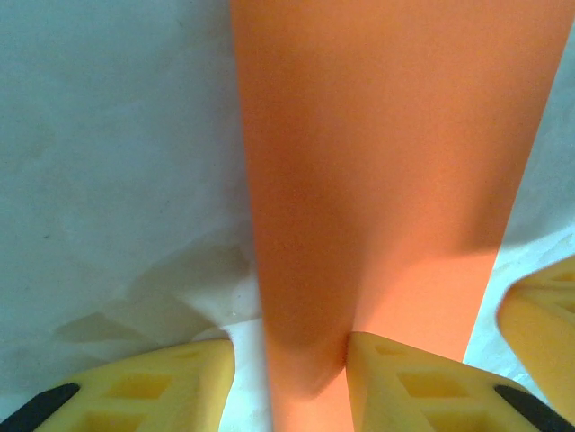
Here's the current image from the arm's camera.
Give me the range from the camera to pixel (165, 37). About 5 centimetres
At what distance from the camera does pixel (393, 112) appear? About 8 centimetres
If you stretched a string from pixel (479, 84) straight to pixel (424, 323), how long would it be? About 8 centimetres
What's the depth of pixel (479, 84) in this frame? About 8 centimetres
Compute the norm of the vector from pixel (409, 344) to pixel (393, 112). About 8 centimetres
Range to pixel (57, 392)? About 6 centimetres
